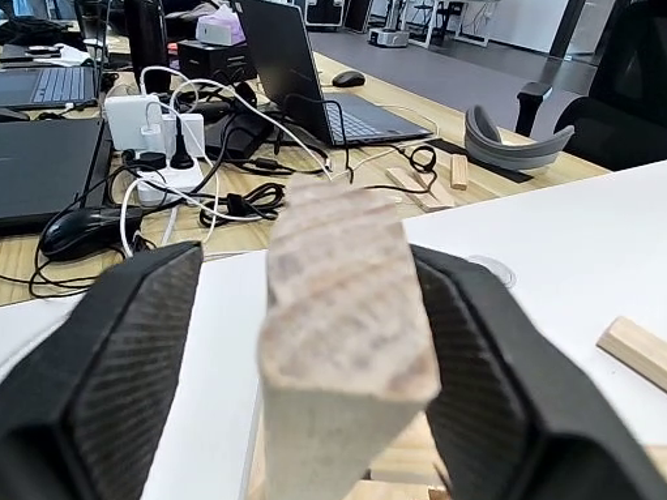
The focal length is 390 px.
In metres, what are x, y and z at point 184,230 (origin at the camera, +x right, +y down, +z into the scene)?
(-0.189, -0.025, 0.487)

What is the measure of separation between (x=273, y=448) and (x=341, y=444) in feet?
0.051

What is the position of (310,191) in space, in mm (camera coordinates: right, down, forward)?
(-6, -15, 102)

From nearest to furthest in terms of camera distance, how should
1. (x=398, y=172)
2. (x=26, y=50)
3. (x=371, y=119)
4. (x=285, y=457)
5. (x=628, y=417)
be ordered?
1. (x=285, y=457)
2. (x=628, y=417)
3. (x=398, y=172)
4. (x=371, y=119)
5. (x=26, y=50)

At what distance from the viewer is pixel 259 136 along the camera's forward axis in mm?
721

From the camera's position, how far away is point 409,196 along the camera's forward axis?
64.2 centimetres

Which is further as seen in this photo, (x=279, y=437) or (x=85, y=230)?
(x=85, y=230)

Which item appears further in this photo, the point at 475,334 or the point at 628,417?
the point at 628,417

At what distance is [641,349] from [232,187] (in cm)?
51.1

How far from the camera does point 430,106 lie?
40.98 inches

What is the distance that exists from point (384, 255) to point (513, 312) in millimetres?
25

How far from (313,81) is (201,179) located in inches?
11.33

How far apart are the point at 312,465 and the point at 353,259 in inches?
1.82

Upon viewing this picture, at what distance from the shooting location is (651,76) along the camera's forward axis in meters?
1.226

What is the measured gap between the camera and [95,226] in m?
0.427

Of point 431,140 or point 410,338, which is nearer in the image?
point 410,338

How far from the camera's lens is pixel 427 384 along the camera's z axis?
0.063 metres

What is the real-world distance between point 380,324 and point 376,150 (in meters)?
0.732

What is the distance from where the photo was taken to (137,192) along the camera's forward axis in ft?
1.740

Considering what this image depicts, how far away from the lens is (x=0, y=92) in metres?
0.800

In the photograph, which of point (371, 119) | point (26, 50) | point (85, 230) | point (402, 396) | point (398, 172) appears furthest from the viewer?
point (26, 50)

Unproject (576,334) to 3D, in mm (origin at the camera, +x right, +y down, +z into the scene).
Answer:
(240, 84, 419)

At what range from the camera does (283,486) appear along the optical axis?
0.326ft
